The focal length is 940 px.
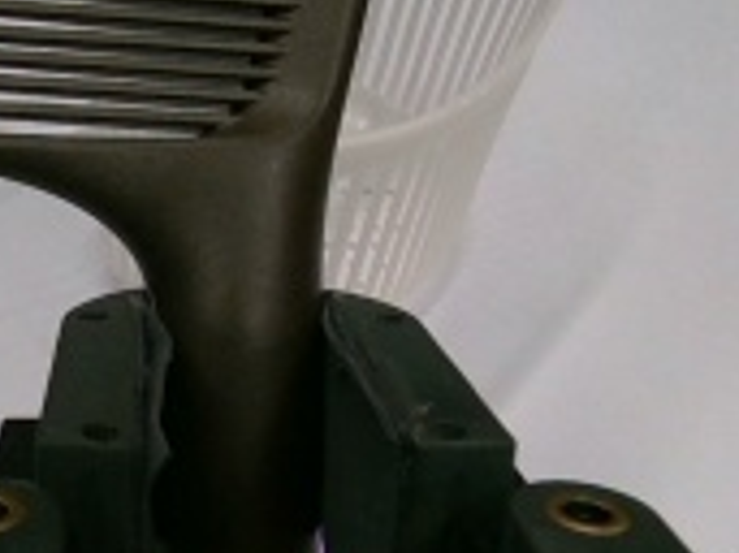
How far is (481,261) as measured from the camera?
1.081ft

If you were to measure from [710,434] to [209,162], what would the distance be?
0.784 feet

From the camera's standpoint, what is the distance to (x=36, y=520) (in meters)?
0.067

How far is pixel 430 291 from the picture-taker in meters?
0.314

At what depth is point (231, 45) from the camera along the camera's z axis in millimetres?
105

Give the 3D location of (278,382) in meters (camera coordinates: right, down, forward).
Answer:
(-0.010, 0.011, 0.100)

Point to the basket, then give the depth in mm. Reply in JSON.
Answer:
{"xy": [464, 32], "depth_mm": 312}

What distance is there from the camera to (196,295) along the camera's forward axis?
0.099 meters

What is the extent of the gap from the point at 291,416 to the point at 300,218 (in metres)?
0.022

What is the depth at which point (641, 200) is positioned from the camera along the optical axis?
0.363 metres

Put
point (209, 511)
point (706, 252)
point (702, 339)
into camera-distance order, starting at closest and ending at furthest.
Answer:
point (209, 511) → point (702, 339) → point (706, 252)

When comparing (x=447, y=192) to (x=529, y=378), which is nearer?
(x=447, y=192)

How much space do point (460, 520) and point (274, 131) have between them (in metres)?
0.047

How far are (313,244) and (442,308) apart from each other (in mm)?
209

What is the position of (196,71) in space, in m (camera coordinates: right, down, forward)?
(-0.019, -0.022, 0.104)

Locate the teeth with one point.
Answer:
(118, 2)

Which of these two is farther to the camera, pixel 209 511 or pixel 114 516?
pixel 209 511

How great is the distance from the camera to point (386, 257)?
263 millimetres

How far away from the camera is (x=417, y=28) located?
32.3 centimetres
